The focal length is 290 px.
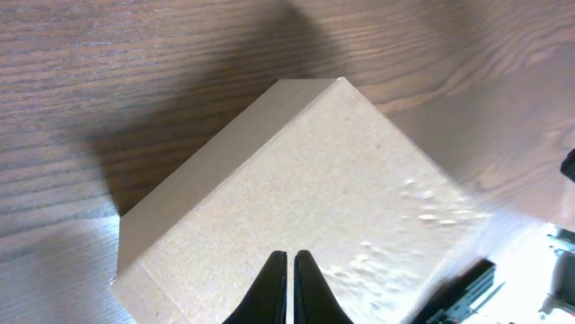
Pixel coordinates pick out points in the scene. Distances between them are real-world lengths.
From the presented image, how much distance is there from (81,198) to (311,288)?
0.774 ft

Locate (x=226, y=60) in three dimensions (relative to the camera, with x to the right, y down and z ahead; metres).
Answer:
(-0.056, -0.091, 0.260)

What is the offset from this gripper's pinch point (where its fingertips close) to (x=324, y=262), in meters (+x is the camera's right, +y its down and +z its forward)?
(0.023, 0.030, 0.090)

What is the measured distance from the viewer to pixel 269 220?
0.184 meters

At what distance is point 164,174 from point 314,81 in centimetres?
15.1

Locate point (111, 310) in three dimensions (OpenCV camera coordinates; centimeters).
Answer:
(-16.2, 13.4, 26.3)

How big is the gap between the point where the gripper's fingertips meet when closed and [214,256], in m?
0.095

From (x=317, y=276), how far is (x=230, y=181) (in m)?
0.115

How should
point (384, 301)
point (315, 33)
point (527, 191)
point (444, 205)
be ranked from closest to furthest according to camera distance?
point (384, 301) < point (444, 205) < point (315, 33) < point (527, 191)

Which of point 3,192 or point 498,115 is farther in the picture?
point 498,115

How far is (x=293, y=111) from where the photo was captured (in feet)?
0.665

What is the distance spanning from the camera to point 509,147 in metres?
0.556

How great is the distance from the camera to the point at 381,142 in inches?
7.89

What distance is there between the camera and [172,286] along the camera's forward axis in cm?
16.8

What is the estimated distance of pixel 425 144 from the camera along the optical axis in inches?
16.80

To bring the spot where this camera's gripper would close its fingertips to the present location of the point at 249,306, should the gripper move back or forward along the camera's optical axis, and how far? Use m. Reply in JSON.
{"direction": "back", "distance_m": 0.035}

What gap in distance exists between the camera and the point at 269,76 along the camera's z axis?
0.283m

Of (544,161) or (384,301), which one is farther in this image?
(544,161)

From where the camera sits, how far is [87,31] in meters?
0.207

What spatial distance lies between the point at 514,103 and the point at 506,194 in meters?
0.193

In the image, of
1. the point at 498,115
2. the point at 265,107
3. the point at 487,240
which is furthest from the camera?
the point at 487,240

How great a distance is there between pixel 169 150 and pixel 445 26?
1.249 feet

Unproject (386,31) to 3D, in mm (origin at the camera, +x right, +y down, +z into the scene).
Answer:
(114, -153, 341)

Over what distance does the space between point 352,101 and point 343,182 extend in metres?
0.057

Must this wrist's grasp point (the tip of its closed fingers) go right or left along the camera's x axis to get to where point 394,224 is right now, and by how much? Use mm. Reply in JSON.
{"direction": "right", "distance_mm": 72}

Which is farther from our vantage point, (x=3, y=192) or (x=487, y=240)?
(x=487, y=240)

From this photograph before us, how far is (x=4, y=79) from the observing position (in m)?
0.193
